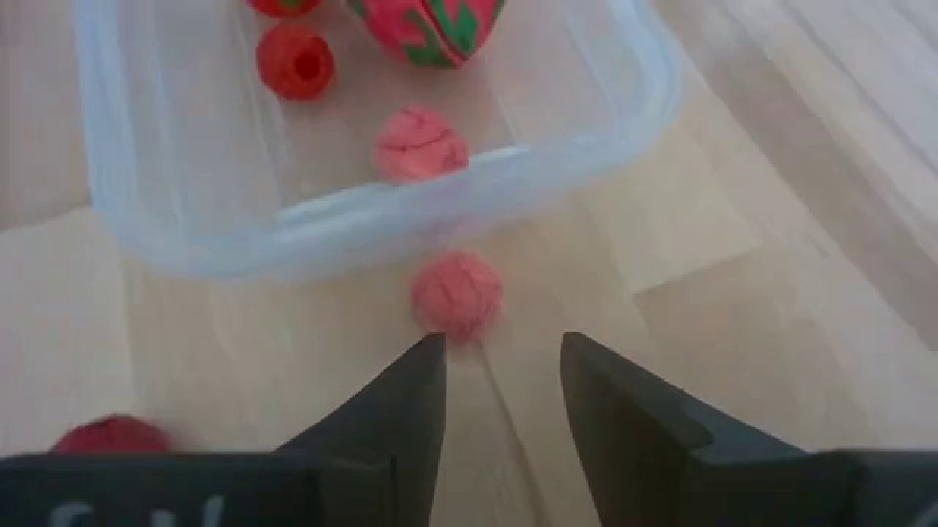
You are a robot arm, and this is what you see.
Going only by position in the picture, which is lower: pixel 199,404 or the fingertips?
Pixel 199,404 is lower in the picture.
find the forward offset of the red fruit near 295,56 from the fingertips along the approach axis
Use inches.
The red fruit near 295,56: 2.4 inches.
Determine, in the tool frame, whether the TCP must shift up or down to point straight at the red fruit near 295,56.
The gripper should go up.
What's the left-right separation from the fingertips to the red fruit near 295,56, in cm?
Close to 6.3 centimeters left.
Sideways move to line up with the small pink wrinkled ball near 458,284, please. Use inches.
Something like 0.5 inches left.
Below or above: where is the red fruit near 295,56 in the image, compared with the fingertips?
The red fruit near 295,56 appears above the fingertips in the image.
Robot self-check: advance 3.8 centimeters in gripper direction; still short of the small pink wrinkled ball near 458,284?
No.
